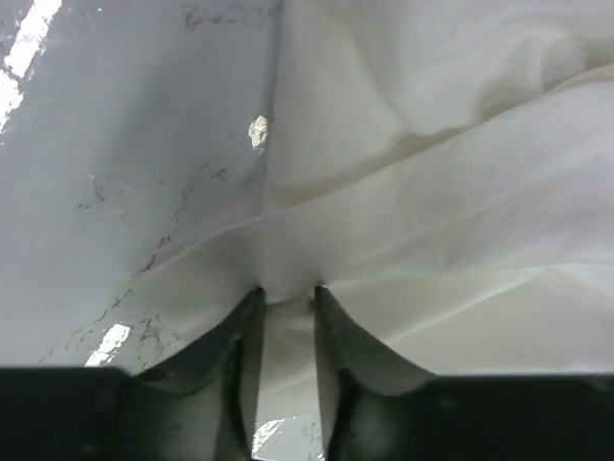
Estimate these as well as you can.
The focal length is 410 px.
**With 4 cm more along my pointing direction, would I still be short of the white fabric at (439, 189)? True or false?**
false

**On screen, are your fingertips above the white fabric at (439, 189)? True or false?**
false

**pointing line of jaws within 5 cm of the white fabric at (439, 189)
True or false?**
false

